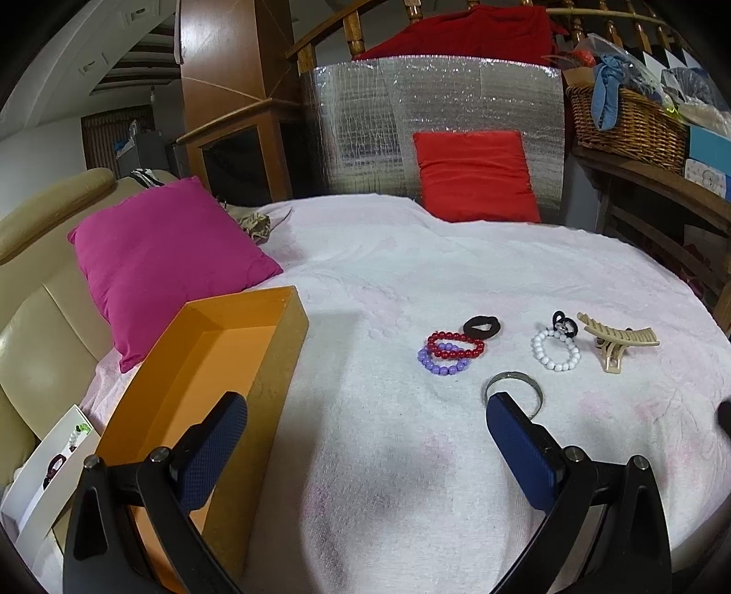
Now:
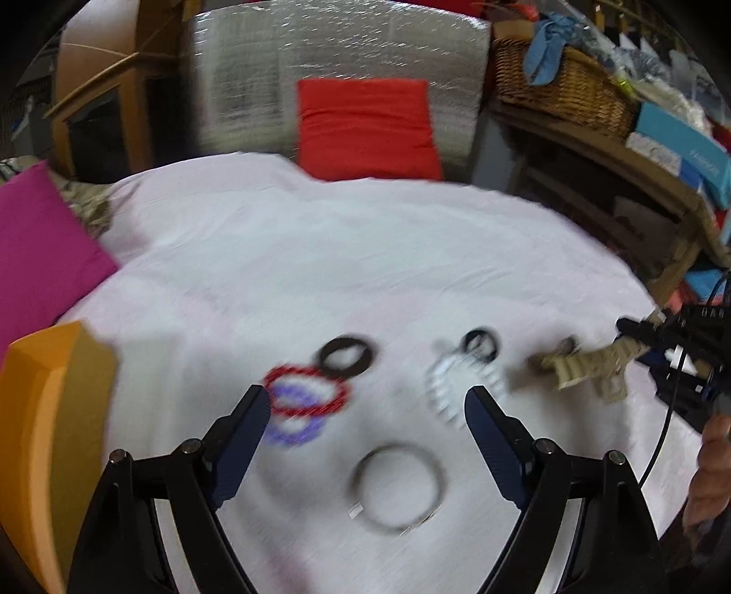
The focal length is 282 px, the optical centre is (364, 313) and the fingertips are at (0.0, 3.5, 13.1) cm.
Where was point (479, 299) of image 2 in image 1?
[565, 302]
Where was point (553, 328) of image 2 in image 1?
[617, 322]
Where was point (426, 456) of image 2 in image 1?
[532, 382]
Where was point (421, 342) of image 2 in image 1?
[528, 324]
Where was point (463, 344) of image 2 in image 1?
[554, 326]
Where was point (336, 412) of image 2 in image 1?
[475, 357]
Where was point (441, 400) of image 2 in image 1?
[540, 353]
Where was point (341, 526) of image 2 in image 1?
[478, 418]
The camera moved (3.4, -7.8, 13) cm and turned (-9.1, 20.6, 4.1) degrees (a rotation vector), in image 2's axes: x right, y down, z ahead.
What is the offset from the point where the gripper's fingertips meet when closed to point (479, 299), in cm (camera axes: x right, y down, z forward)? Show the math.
Match in image 1: (565, 302)
Lens distortion: too large to triangulate
Estimated depth ≈ 27.2 cm
Right of the camera ≈ 11.8 cm
Down from the camera ≈ -1.4 cm
Offset = (right, down, depth) - fingertips = (11.8, -1.4, 27.2) - (0.0, 3.5, 13.1) = (11.8, -4.9, 14.1) cm
Between the fingers? no
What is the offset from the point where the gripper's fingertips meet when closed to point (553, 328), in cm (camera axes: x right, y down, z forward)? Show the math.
Match in image 1: (617, 322)
Lens distortion: too large to triangulate
Estimated depth ≈ 25.4 cm
Right of the camera ≈ 20.4 cm
Down from the camera ≈ 1.5 cm
Offset = (right, down, depth) - fingertips = (20.4, 1.5, 25.4) - (0.0, 3.5, 13.1) = (20.4, -2.0, 12.3) cm
Between the fingers? no
